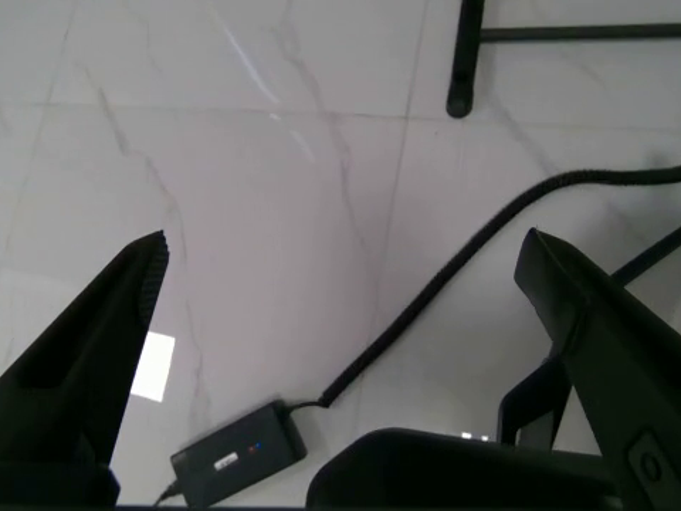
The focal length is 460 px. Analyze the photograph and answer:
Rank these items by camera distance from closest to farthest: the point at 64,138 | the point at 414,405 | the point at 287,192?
the point at 414,405 → the point at 287,192 → the point at 64,138

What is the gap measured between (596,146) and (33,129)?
1.07 meters

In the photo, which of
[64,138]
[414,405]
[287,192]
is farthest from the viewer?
[64,138]

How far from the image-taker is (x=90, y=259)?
84.1 cm

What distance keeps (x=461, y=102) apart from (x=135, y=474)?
0.82 metres

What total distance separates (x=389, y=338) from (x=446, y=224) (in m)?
0.20

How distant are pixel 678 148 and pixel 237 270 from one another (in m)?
0.69

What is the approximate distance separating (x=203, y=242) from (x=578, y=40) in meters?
0.69

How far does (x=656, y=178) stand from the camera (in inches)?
27.14

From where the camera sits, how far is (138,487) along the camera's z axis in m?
0.75

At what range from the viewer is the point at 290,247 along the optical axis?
77.7cm

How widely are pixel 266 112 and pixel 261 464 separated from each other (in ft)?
1.96

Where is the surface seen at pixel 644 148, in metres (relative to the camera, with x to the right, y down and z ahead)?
(0.442, -0.156, 0.703)

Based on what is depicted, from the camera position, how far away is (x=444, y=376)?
0.70m

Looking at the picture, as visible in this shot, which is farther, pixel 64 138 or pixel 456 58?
pixel 64 138

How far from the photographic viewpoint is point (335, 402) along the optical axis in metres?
0.72

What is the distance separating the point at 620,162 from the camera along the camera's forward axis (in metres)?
0.71

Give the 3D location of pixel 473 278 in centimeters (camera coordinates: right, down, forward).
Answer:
(19.8, 3.6, 71.3)

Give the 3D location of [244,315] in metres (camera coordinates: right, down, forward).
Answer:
(-0.163, 0.103, 0.768)

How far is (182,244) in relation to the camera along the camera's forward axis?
0.81 meters

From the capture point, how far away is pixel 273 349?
2.456 feet

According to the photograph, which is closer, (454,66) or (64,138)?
(454,66)

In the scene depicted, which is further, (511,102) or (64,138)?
(64,138)
